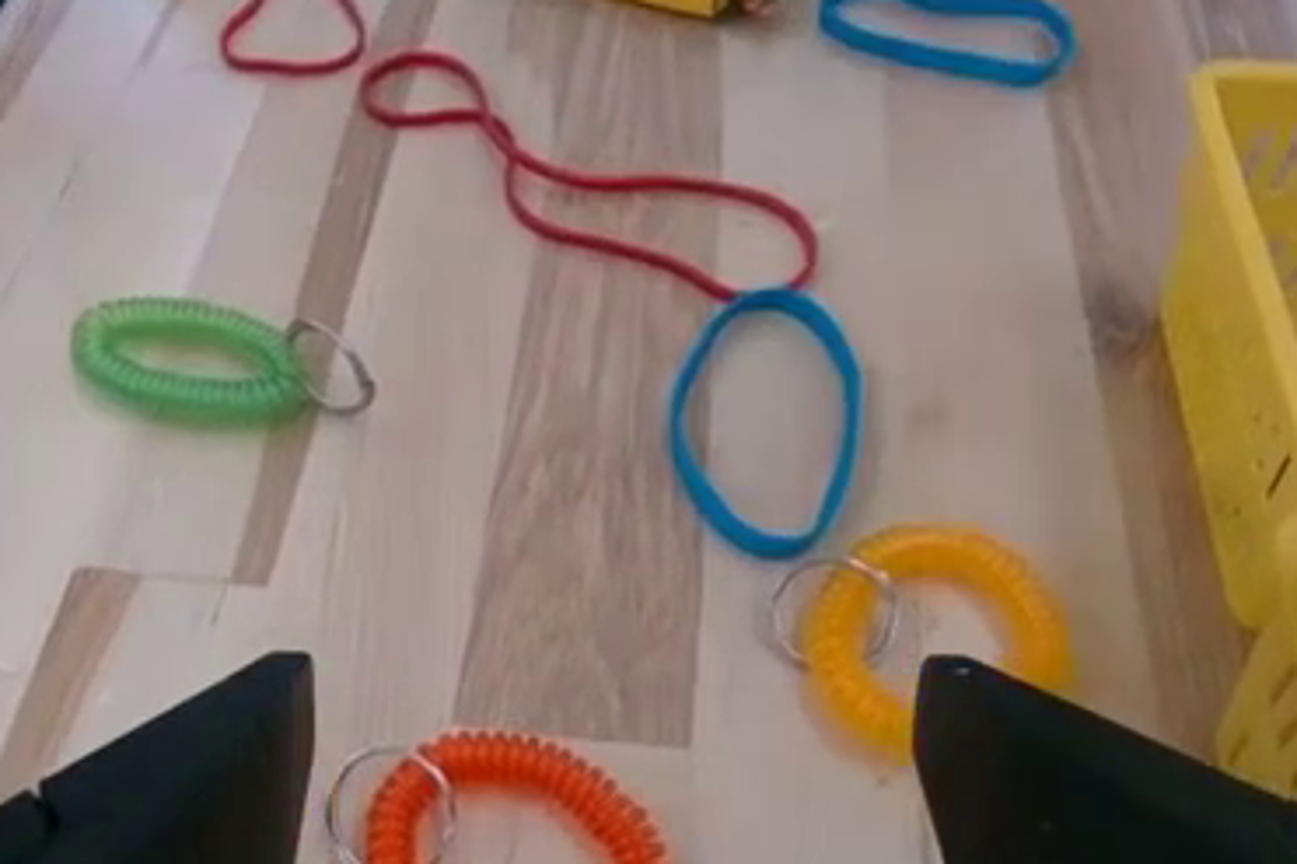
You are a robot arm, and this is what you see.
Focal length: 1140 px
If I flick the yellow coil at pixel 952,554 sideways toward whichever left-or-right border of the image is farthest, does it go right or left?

Left

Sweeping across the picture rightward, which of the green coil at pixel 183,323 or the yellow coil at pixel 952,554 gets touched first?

The green coil

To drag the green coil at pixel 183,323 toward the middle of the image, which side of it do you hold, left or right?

Right

